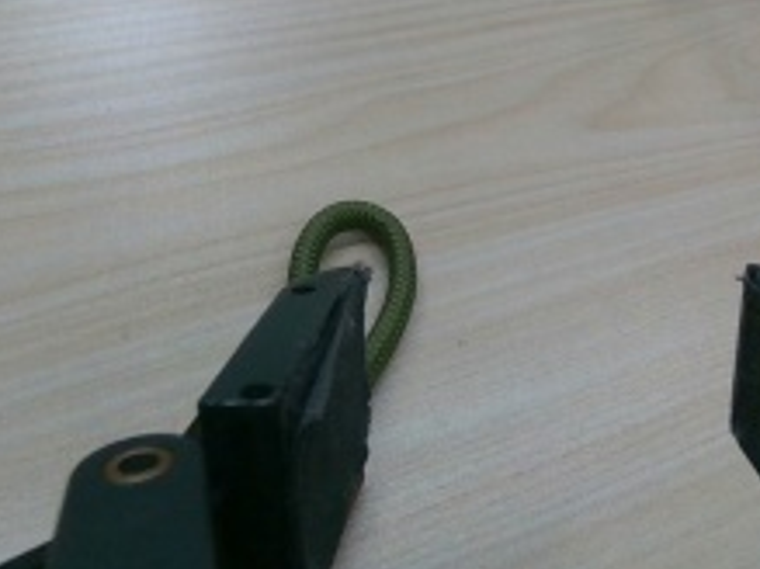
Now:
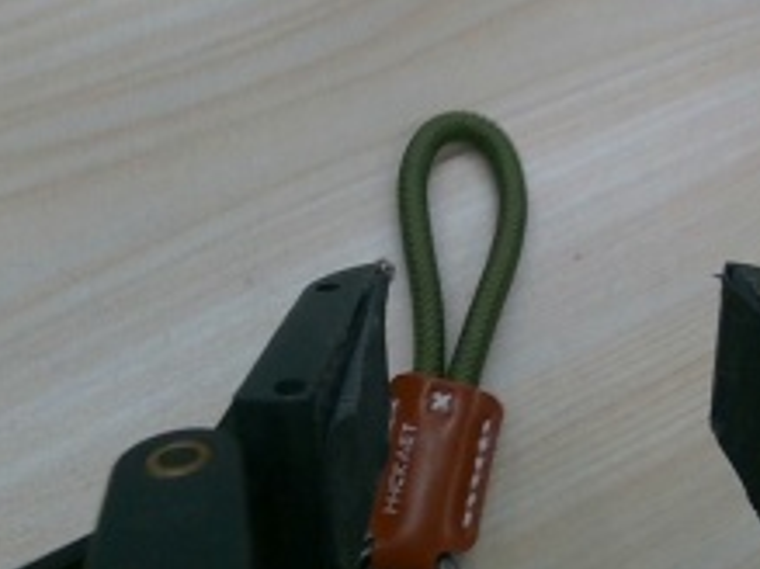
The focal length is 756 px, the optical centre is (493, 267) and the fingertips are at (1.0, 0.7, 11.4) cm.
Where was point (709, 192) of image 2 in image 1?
[597, 297]
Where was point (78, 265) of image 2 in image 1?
out of view
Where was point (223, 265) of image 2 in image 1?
[103, 318]
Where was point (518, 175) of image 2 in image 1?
[411, 263]
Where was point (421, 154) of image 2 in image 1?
[319, 233]
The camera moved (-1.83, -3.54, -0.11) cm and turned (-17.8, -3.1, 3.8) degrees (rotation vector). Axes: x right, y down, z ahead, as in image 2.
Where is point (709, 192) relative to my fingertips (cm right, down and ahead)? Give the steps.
Match in image 1: (597, 297)
Lens distortion: small
Without the rotation = (597, 297) rotated by (17.8, 3.1, -3.8) degrees = (638, 47)
Disparity in y = 47 − 192 = -145 px
Pixels from centre = 47 − 267 = -220 px
Depth = (focal length × move down − pixels from centre × move ahead) / disparity = (756 × (-3.54) − (-220) × (-0.11)) / (-145) = (-2676.24 − 24.2) / (-145) = -2700.44 / (-145) = 18.6 cm
Right of the camera = (x − centre x) × depth / focal length = (709 − 493) × 18.6 / 756 = 5.3 cm
Down from the camera = (y − centre y) × depth / focal length = (192 − 267) × 18.6 / 756 = -1.8 cm
Offset = (right, down, depth) − fingertips = (5.3, -1.8, 18.6) − (1.0, 0.7, 11.4) = (4.3, -2.5, 7.2) cm
Would closing now pinch that exact spot? no
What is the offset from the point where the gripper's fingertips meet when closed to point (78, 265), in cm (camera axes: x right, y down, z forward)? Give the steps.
Match in image 1: out of view, so can't triangulate
Depth ≈ 16.6 cm
Right of the camera = (x − centre x) × depth / focal length = (78 − 493) × 16.6 / 756 = -9.1 cm
Down from the camera = (y − centre y) × depth / focal length = (265 − 267) × 16.6 / 756 = 0.0 cm
Offset = (right, down, depth) − fingertips = (-9.1, 0.0, 16.6) − (1.0, 0.7, 11.4) = (-10.1, -0.7, 5.2) cm
Would closing now pinch that exact spot? no
